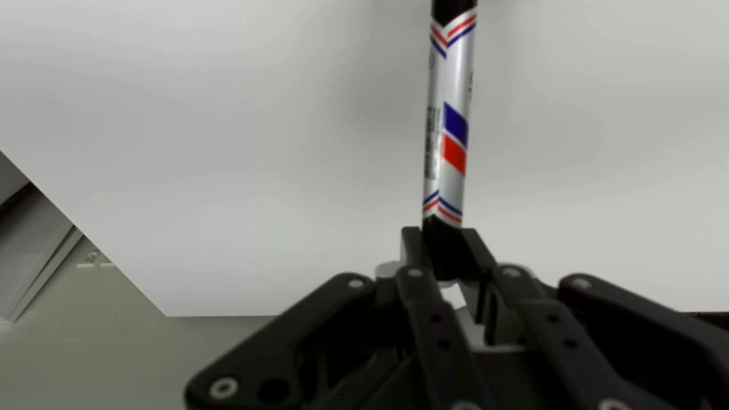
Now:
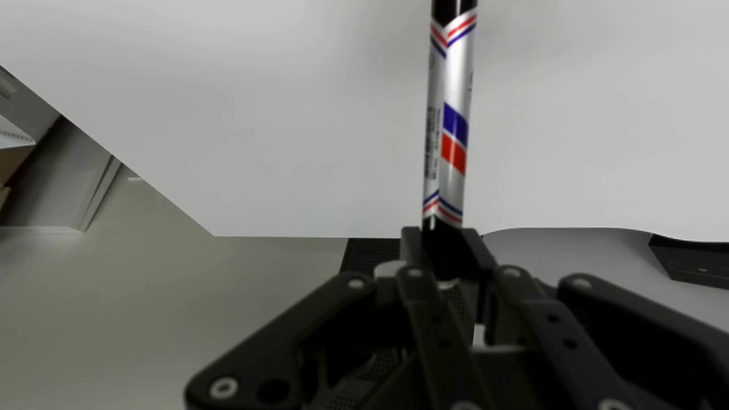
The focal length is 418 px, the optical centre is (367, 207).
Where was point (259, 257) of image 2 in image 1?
[214, 348]
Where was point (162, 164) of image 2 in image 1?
[122, 229]
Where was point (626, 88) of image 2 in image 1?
[593, 147]
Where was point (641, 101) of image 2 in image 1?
[607, 160]
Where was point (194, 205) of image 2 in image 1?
[150, 278]
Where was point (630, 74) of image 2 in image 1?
[596, 133]
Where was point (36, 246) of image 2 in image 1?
out of view
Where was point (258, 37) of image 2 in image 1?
[244, 90]
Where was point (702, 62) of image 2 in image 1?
[659, 123]
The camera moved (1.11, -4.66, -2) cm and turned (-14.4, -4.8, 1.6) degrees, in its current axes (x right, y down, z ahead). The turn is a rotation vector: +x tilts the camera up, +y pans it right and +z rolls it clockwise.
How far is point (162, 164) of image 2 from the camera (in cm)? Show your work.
Match in image 1: (122, 229)
Lens distortion: small
With the camera's turn undone = (122, 229) rotated by (14.4, 4.8, -1.6) degrees = (163, 130)
Parallax in y = 130 - 164 = -34 px
Pixels from centre = 130 - 207 = -77 px
Depth = (focal length * move down - pixels from centre * move ahead) / parallax = (418 * (-4.66) - (-77) * (-2)) / (-34) = (-1947.88 - 154) / (-34) = -2101.88 / (-34) = 61.8 cm
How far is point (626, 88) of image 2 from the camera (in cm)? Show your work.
Match in image 1: (593, 147)
Lens distortion: small
With the camera's turn undone = (593, 147) rotated by (14.4, 4.8, -1.6) degrees = (657, 19)
Parallax in y = 19 - 88 = -69 px
Pixels from centre = 19 - 207 = -188 px
Depth = (focal length * move down - pixels from centre * move ahead) / parallax = (418 * (-4.66) - (-188) * (-2)) / (-69) = (-1947.88 - 376) / (-69) = -2323.88 / (-69) = 33.7 cm
